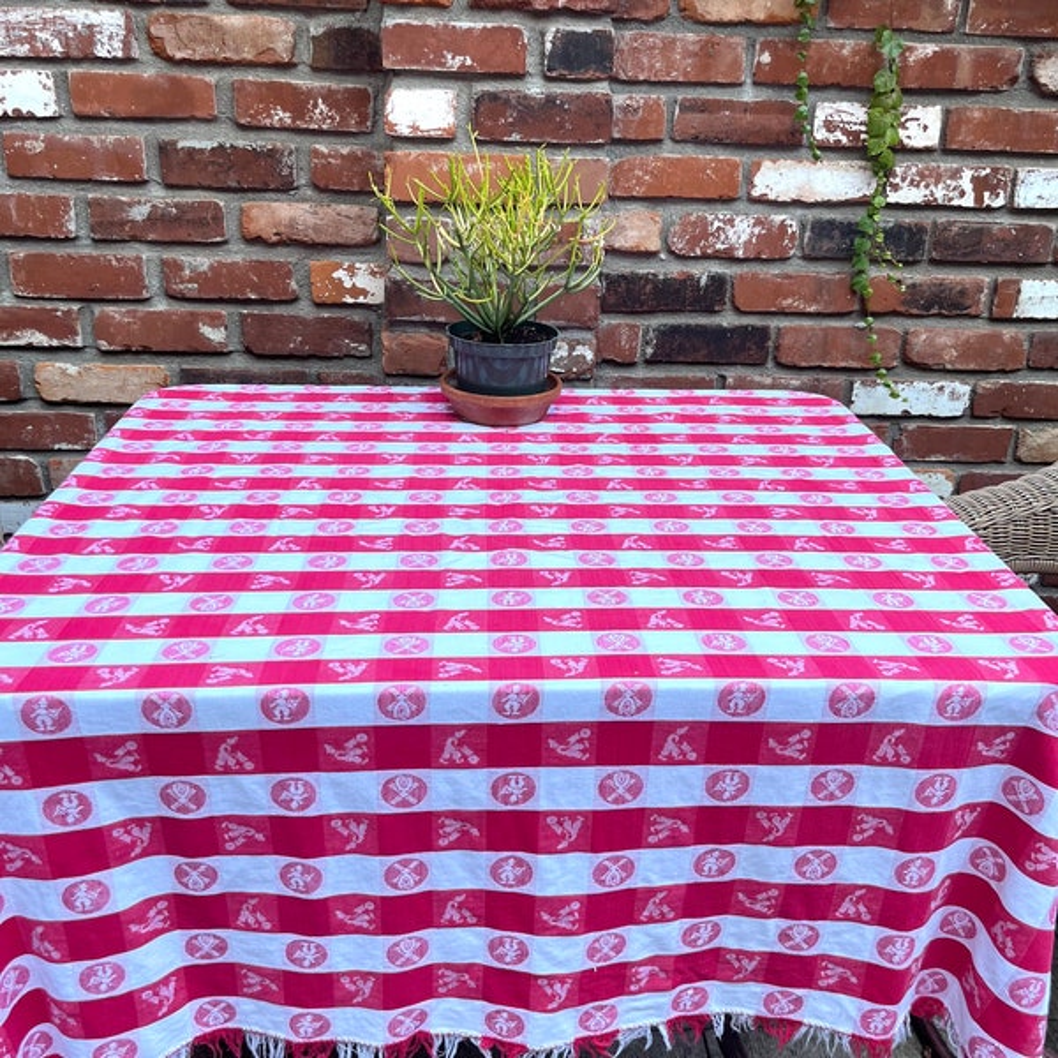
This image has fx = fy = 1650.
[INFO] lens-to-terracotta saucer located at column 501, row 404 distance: 215 cm
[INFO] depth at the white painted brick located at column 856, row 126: 244 cm
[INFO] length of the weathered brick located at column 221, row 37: 21 cm
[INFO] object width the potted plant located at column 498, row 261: 28 cm
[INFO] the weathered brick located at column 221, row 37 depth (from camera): 238 cm
